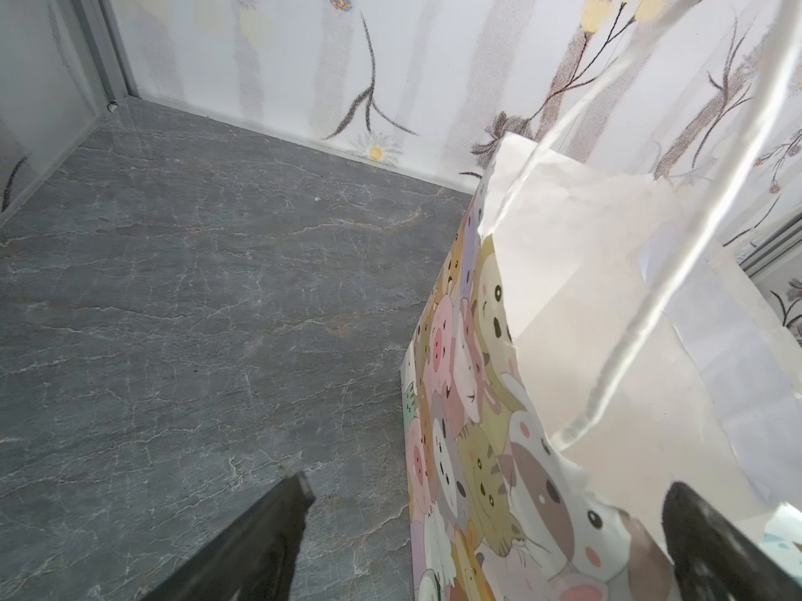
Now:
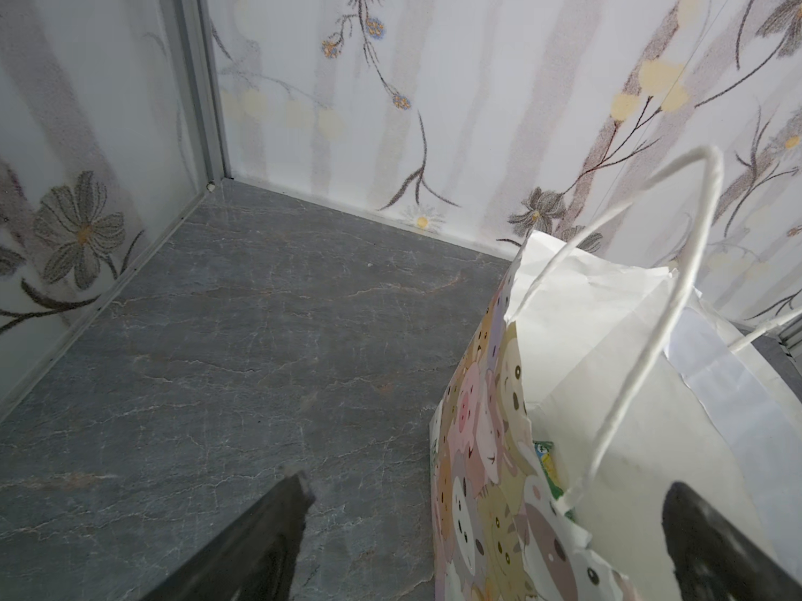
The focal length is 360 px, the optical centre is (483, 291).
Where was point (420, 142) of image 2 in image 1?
[367, 54]
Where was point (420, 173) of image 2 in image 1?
[369, 94]
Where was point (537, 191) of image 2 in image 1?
[501, 116]
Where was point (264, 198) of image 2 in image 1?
[182, 121]
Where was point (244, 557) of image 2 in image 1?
on the gripper
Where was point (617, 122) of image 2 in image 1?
[587, 33]
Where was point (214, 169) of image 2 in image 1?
[113, 84]
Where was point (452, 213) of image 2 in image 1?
[409, 142]
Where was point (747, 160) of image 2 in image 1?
[719, 82]
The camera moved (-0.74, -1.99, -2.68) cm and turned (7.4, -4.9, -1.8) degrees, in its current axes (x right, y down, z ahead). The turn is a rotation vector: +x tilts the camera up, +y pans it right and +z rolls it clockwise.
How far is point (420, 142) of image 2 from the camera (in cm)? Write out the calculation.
Same point in image 1: (367, 54)
Lens distortion: small, but non-square pixels can throw off triangulation
Depth by eye ≈ 54.1 cm
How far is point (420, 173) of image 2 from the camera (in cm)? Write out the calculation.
Same point in image 1: (369, 94)
Lens distortion: small, but non-square pixels can throw off triangulation
Depth by eye ≈ 57.2 cm
